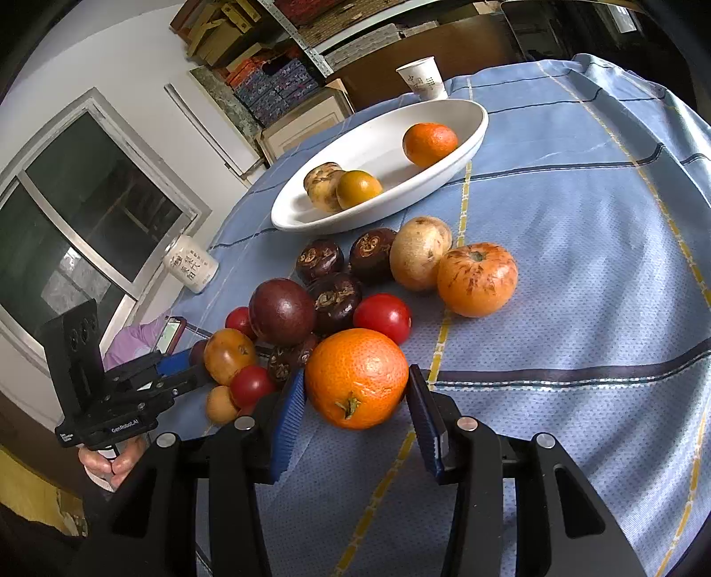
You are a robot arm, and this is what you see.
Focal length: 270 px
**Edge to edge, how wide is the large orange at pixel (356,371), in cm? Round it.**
~4 centimetres

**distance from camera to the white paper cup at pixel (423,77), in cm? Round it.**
~33 centimetres

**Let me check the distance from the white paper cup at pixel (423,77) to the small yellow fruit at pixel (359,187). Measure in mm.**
~330 millimetres

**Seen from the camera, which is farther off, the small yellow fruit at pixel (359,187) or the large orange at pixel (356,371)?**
The small yellow fruit

